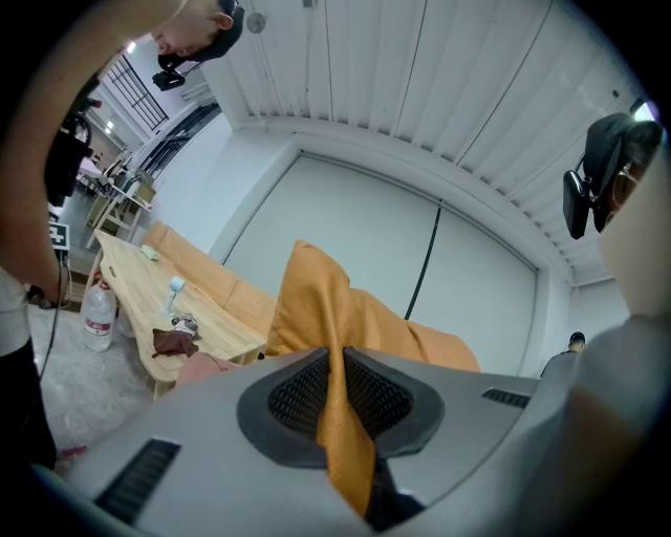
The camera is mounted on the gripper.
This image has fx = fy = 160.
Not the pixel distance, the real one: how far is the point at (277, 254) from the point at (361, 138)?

about 144 centimetres

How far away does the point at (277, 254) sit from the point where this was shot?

about 136 centimetres

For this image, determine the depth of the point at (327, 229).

about 140 centimetres

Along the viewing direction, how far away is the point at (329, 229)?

about 140 centimetres

